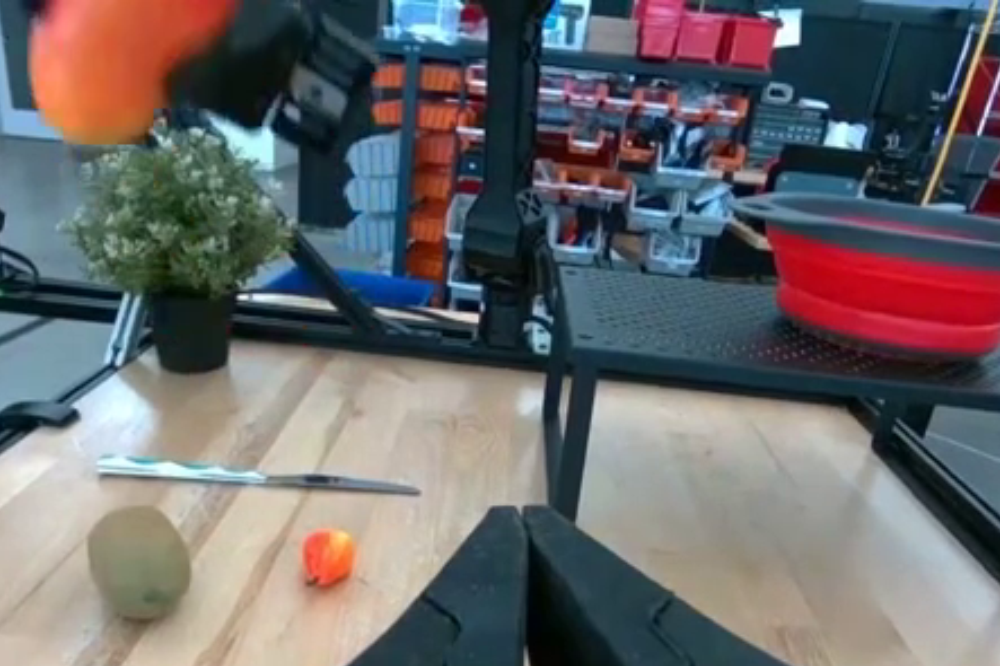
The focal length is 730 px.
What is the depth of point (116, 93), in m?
0.261
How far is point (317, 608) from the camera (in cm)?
40.9
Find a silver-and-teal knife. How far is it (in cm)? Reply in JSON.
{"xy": [113, 466], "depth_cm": 51.5}
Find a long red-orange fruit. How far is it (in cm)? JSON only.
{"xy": [109, 44], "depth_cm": 25.2}
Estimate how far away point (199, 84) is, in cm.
27.9
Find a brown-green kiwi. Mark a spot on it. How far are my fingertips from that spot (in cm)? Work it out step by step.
Where the fingertips would meet: pixel (516, 533), depth ≈ 10.9 cm
Brown-green kiwi: pixel (138, 556), depth ≈ 37.1 cm
Ahead = object depth - fingertip depth = 37.1 - 10.9 = 26.2 cm
Right of the fingertips ≈ -16.7 cm
Down from the fingertips ≈ 5.7 cm
Straight-line distance = √(ahead² + right² + down²) = √(26.2² + (-16.7)² + 5.7²) = 31.6 cm
